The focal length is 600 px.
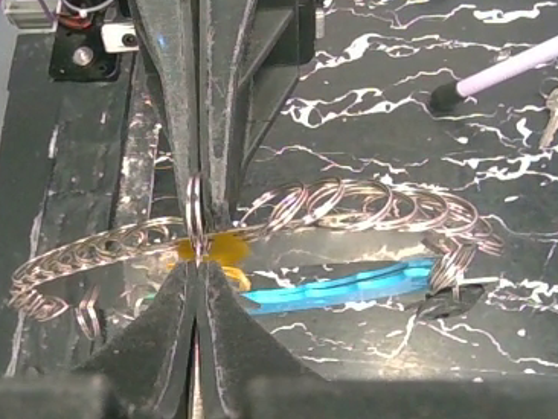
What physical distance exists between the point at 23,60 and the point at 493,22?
1.436ft

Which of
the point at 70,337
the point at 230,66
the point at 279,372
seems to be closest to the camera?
the point at 279,372

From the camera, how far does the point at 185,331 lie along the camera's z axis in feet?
0.323

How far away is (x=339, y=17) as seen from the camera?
0.551 meters

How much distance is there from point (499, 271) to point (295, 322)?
157 millimetres

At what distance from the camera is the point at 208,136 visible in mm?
153

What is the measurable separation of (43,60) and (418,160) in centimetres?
36.4

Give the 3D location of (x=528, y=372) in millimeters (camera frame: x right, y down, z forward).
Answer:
(175, 115, 449)

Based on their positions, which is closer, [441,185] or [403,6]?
[441,185]

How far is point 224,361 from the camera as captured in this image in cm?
8.5

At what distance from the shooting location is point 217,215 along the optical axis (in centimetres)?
15.4

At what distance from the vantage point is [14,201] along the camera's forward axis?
1.688 feet

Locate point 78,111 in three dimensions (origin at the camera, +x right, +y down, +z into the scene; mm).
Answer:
(-188, -92, 541)

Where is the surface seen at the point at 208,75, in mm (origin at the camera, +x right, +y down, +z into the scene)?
(-18, -35, 153)

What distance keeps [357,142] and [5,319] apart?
13.06 inches

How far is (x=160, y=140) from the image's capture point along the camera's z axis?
0.527 meters

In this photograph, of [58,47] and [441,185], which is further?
[58,47]

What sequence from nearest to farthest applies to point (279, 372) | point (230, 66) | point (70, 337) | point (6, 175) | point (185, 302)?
1. point (279, 372)
2. point (185, 302)
3. point (230, 66)
4. point (70, 337)
5. point (6, 175)

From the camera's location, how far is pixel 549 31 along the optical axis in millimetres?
533

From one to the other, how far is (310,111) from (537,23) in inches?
8.18

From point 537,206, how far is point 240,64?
392mm

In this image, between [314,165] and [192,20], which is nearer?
[192,20]

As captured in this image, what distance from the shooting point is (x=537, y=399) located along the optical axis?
1.39 inches
